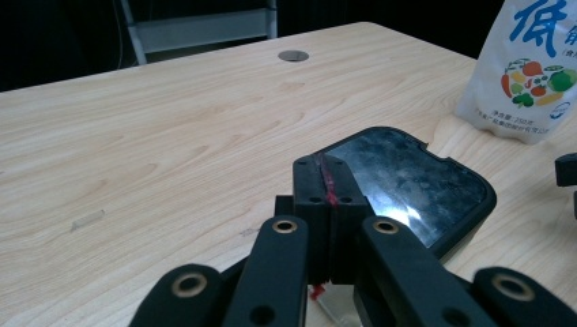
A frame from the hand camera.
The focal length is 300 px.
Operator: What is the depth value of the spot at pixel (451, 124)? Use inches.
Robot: 13.0
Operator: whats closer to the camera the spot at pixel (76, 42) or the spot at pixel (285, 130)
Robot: spot at pixel (285, 130)
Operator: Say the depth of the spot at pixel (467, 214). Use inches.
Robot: 4.9
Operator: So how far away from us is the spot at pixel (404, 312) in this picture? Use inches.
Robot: 2.0
